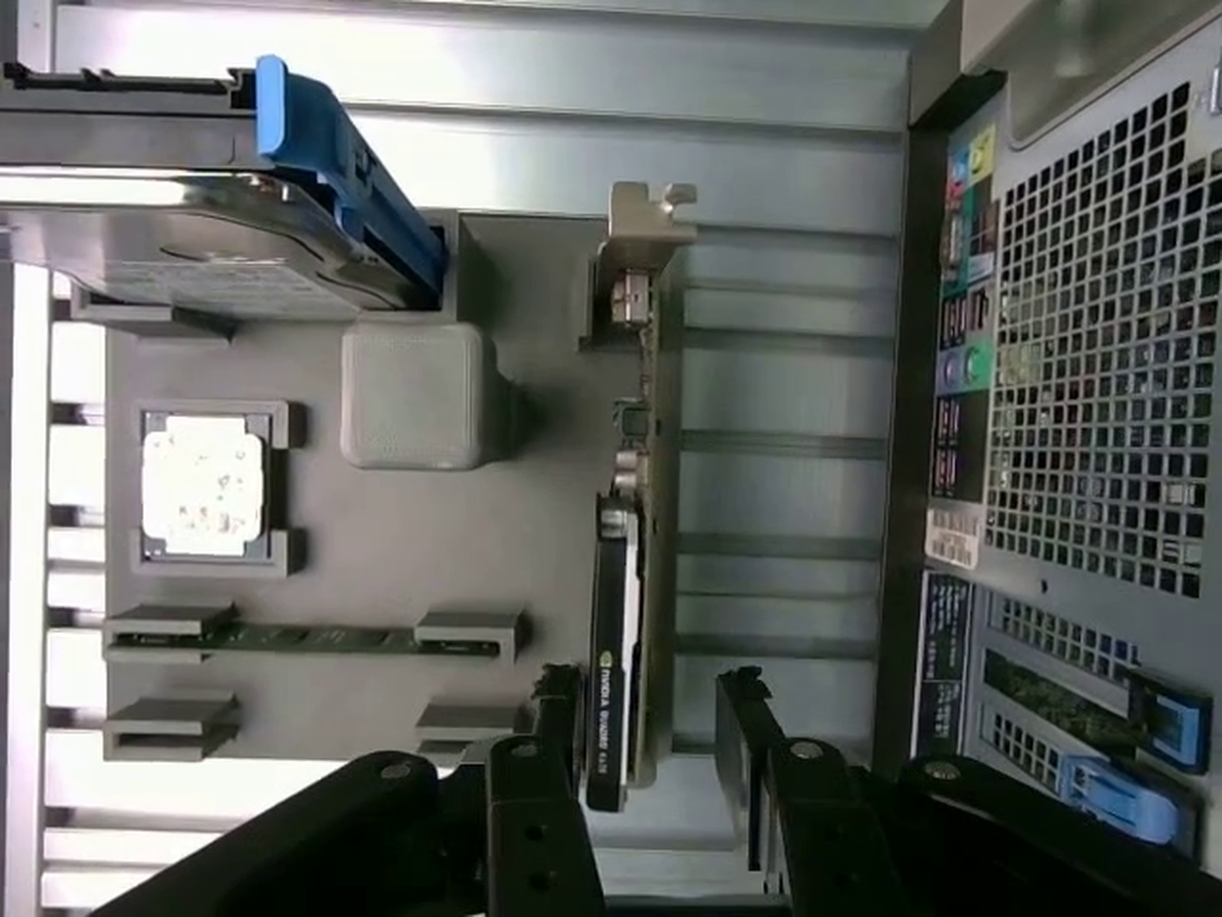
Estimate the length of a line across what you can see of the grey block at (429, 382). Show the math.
Real span ≈ 2.8 cm
Opposite edges: (429, 323), (429, 469)
Apparent span = 469 − 323 = 146 px
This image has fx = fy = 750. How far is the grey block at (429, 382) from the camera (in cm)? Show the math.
Depth = focal length × real span / apparent span = 750 × 2.8 / 146 = 14.4 cm
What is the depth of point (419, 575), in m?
0.288
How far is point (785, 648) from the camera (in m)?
0.296
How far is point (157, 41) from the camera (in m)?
0.286
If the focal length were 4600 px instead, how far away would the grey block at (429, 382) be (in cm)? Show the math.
Depth = focal length × real span / apparent span = 4600 × 2.8 / 146 = 88.2 cm
